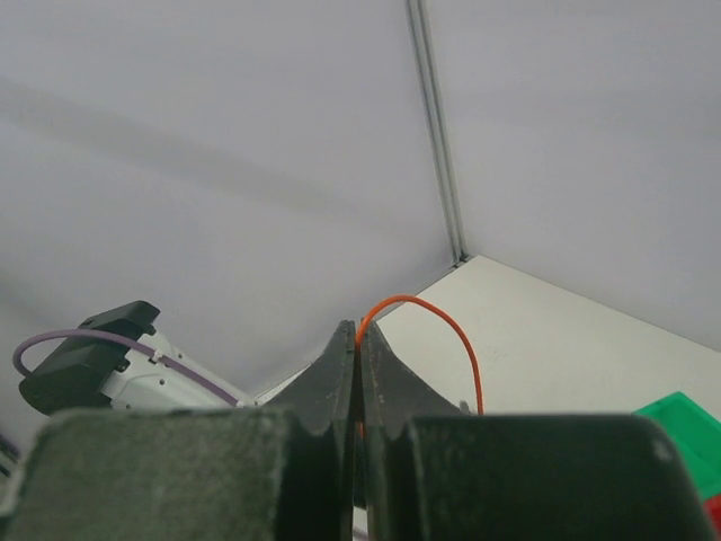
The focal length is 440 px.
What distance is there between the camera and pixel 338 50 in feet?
2.649

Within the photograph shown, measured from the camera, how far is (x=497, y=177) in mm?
916

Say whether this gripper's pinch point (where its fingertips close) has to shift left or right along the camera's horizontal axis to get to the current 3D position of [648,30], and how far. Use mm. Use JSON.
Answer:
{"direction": "right", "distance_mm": 372}

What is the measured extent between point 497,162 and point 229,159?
20.70 inches

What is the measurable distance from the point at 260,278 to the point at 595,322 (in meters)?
0.650

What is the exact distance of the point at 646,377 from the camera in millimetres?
695

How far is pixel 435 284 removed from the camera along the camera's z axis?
1.054 metres

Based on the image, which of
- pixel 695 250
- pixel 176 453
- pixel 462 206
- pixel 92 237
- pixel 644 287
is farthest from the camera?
pixel 462 206

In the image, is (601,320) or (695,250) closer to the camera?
(695,250)

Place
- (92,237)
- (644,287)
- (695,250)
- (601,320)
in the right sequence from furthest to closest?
(601,320), (644,287), (92,237), (695,250)

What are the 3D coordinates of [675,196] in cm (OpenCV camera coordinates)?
(45.9, -11.7, 63.7)

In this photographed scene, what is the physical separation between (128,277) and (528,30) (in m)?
0.779

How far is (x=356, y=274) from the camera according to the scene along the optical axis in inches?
39.86

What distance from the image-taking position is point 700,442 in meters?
0.559

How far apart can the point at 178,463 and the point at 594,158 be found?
81.3cm

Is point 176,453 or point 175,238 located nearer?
point 176,453

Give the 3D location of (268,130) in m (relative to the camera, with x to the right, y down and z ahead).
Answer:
(-0.168, -0.264, 0.792)

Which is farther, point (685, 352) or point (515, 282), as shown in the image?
point (515, 282)

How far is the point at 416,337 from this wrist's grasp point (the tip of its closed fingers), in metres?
0.787

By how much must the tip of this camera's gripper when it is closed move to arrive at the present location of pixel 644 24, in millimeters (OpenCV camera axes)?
(367, -343, 413)

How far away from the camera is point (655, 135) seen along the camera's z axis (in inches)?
24.30

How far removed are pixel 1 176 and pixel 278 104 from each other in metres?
0.432

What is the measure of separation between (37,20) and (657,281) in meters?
0.998

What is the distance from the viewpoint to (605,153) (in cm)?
69.3

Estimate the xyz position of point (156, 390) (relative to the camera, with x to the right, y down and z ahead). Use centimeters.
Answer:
(-18.9, 10.4, 40.1)

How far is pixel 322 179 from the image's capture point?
0.883 m

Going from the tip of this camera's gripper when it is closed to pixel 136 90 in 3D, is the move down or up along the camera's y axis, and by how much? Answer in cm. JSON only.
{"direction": "up", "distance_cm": 30.1}
